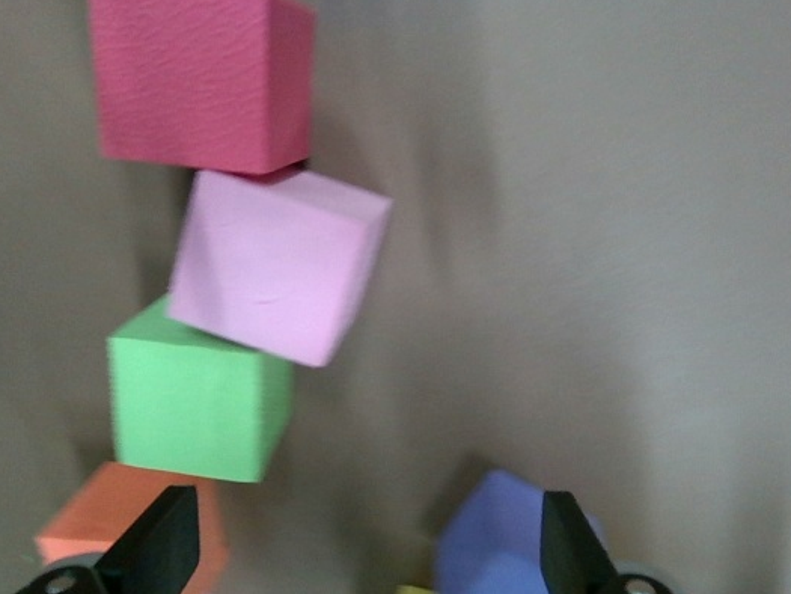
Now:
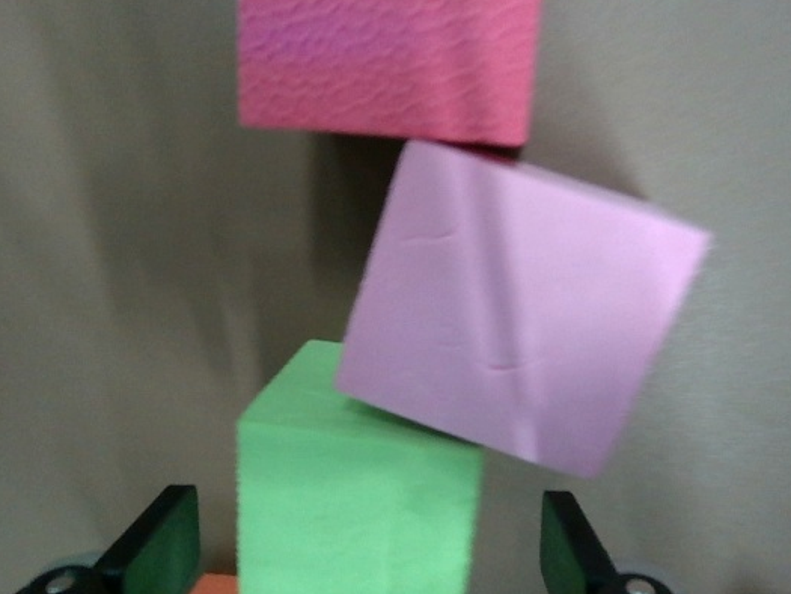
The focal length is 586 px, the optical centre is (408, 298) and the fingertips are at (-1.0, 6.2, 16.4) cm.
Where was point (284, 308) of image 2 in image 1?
[158, 261]
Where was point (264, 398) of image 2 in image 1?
[129, 322]
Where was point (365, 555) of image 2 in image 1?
[196, 420]
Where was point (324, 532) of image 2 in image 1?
[170, 406]
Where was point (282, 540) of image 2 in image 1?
[144, 412]
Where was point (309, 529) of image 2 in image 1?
[160, 405]
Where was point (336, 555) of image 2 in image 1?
[179, 421]
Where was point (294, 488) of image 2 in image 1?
[148, 379]
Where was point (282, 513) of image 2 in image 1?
[142, 395]
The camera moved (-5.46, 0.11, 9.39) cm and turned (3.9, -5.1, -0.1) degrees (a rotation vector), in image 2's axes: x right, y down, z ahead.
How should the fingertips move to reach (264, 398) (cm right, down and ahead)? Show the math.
Same point in image 1: (129, 322)
Lens distortion: small
Without the rotation = (129, 322) rotated by (-3.9, 5.1, 0.1) degrees = (189, 360)
Shift in x = 189 - 264 = -75 px
Pixels from centre = 189 - 408 = -219 px
Depth = (focal length × move right - pixels from centre × move ahead) / shift = (586 × (-5.46) - (-219) × 9.39) / (-75) = (-3199.56 - (-2056.41)) / (-75) = -1143.15 / (-75) = 15.2 cm
Right of the camera = (x - centre x) × depth / focal length = (264 - 408) × 15.2 / 586 = -3.7 cm
Down from the camera = (y - centre y) × depth / focal length = (398 - 298) × 15.2 / 586 = 2.6 cm
From the fingertips = (right, down, depth) - fingertips = (-3.7, 2.6, 15.2) - (-1.0, 6.2, 16.4) = (-2.7, -3.6, -1.2) cm
Between the fingers? no
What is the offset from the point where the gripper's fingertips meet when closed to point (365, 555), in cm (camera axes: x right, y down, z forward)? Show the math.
Same point in image 1: (196, 420)
Lens distortion: small
Without the rotation = (196, 420) rotated by (-3.9, 5.1, 0.1) degrees = (250, 458)
Shift in x = 250 - 365 = -115 px
Pixels from centre = 250 - 408 = -158 px
Depth = (focal length × move right - pixels from centre × move ahead) / shift = (586 × (-5.46) - (-158) × 9.39) / (-115) = (-3199.56 - (-1483.62)) / (-115) = -1715.94 / (-115) = 14.9 cm
Right of the camera = (x - centre x) × depth / focal length = (365 - 408) × 14.9 / 586 = -1.1 cm
Down from the camera = (y - centre y) × depth / focal length = (555 - 298) × 14.9 / 586 = 6.5 cm
From the fingertips = (right, down, depth) - fingertips = (-1.1, 6.5, 14.9) - (-1.0, 6.2, 16.4) = (-0.1, 0.3, -1.5) cm
Between the fingers? yes
